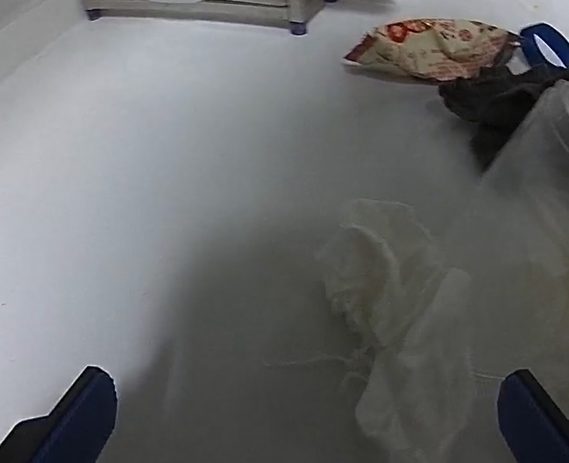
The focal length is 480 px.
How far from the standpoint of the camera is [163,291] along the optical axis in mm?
187

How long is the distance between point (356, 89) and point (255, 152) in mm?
80

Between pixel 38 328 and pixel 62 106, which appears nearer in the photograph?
pixel 38 328

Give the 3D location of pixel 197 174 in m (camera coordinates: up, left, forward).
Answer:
(0.028, 0.043, 0.232)

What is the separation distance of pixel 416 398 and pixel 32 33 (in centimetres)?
39.2

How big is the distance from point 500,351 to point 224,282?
11.0cm

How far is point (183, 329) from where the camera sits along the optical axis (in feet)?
0.574

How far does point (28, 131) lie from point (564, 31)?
1.399ft

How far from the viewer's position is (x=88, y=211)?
220 mm

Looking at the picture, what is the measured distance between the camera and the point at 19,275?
0.197 meters

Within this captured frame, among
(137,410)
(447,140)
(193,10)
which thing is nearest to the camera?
(137,410)

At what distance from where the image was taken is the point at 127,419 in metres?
0.152

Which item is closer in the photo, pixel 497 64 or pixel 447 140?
pixel 447 140

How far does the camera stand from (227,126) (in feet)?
0.842

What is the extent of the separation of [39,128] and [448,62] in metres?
0.264

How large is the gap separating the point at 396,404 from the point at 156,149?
17.7 centimetres

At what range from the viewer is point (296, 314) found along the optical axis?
17.7cm

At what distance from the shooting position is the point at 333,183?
22.1 cm

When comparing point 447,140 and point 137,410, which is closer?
point 137,410

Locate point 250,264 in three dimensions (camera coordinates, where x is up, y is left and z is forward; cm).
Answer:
(-1.3, 1.4, 19.4)

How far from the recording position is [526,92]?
0.208 m

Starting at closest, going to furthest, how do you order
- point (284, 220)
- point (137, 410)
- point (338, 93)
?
point (137, 410)
point (284, 220)
point (338, 93)

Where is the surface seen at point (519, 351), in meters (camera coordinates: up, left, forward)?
(-0.044, -0.087, 0.158)
